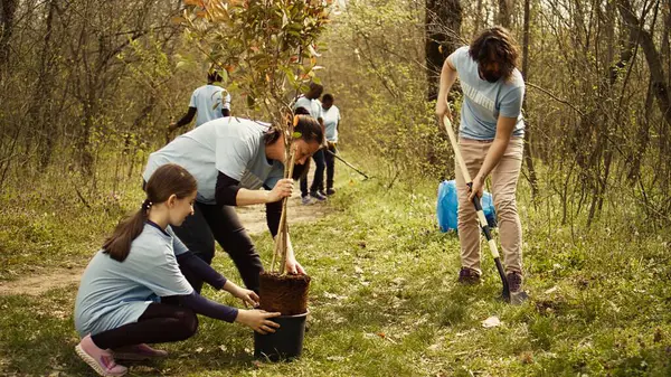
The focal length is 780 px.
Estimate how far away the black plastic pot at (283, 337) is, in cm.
444.9
